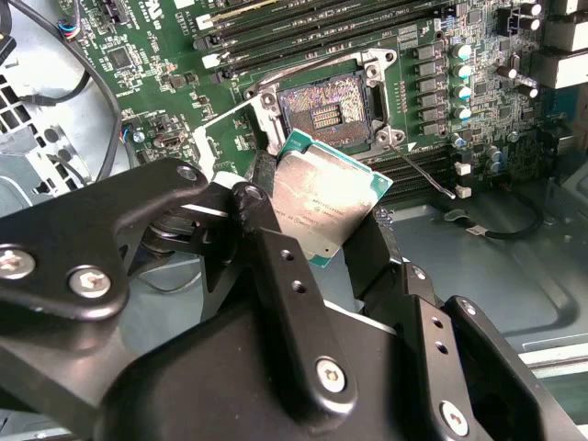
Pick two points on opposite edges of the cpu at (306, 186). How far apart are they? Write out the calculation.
Physical span ≈ 4.1 cm
Edge pixels: (277, 164), (358, 225)
Span in pixels = √((358 − 277)² + (225 − 164)²) = 101 px
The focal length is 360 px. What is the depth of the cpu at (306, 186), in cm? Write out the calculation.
Distance = focal length × physical span ÷ span in pixels = 360 × 4.1 ÷ 101 = 14.6 cm
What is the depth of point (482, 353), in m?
0.10
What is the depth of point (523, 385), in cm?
8.6
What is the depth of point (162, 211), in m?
0.09
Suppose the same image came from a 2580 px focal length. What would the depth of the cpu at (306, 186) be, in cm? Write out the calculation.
Distance = focal length × physical span ÷ span in pixels = 2580 × 4.1 ÷ 101 = 104.7 cm
